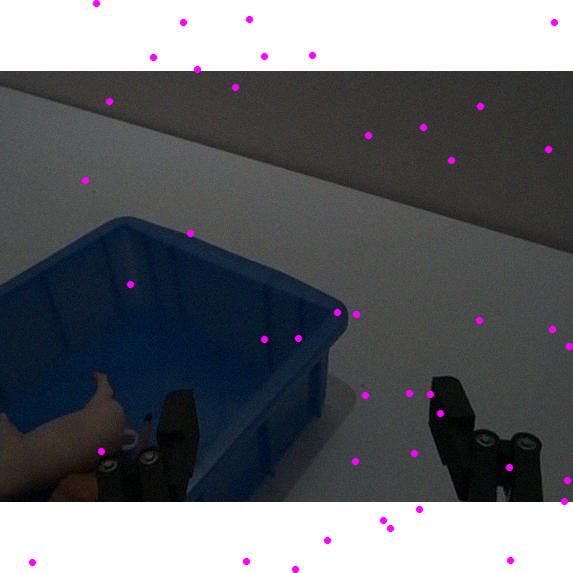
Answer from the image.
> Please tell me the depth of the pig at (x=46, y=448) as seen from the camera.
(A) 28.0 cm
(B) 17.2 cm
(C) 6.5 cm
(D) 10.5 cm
(A) 28.0 cm
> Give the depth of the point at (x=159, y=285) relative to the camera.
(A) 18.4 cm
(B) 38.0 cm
(B) 38.0 cm
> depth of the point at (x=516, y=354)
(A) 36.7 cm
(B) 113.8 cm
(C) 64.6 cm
(A) 36.7 cm
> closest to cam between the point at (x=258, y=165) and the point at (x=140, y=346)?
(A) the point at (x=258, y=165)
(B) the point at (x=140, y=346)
(B) the point at (x=140, y=346)
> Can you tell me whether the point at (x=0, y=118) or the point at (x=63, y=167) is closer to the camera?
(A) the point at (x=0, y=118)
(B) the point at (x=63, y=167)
(B) the point at (x=63, y=167)
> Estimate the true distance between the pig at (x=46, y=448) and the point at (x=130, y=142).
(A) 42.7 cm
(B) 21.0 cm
(A) 42.7 cm
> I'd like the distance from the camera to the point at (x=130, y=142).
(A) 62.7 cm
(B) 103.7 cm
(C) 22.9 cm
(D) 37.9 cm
(A) 62.7 cm
